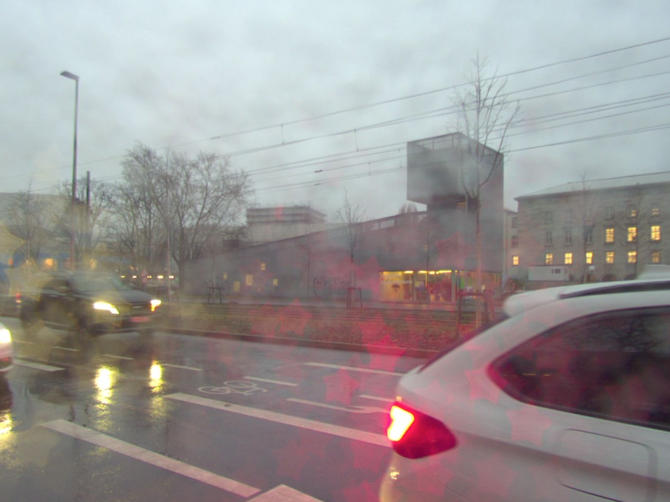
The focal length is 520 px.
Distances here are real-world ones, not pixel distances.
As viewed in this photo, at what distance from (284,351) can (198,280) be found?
55.5 m

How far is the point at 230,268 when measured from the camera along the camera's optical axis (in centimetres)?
5985

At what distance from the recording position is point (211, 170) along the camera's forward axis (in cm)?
7841

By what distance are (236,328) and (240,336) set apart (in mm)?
1816

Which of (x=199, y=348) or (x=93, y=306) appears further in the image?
(x=93, y=306)

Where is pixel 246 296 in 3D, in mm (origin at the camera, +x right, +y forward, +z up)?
(-9992, 57906, -4933)

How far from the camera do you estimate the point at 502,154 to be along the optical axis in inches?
447

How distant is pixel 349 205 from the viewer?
25642 millimetres

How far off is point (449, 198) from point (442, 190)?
8.06 feet

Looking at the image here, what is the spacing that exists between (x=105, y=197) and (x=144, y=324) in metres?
56.0

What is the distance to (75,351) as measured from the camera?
34.3 feet

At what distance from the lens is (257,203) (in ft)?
259

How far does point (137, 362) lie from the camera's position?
40.2ft

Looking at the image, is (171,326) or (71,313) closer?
(71,313)

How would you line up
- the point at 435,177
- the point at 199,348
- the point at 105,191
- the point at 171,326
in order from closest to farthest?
1. the point at 199,348
2. the point at 171,326
3. the point at 435,177
4. the point at 105,191

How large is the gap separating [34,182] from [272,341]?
17.3m

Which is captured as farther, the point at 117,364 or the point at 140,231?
the point at 140,231

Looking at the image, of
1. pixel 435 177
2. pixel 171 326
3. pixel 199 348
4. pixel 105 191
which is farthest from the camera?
pixel 105 191

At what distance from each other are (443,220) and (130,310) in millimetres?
34166

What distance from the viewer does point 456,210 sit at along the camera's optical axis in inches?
1689

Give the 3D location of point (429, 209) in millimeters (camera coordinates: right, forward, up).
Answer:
(8397, 48228, 3589)

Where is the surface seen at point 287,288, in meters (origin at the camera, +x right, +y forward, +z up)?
(-5.00, 53.96, -3.87)

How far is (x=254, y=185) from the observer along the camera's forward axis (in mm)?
77225
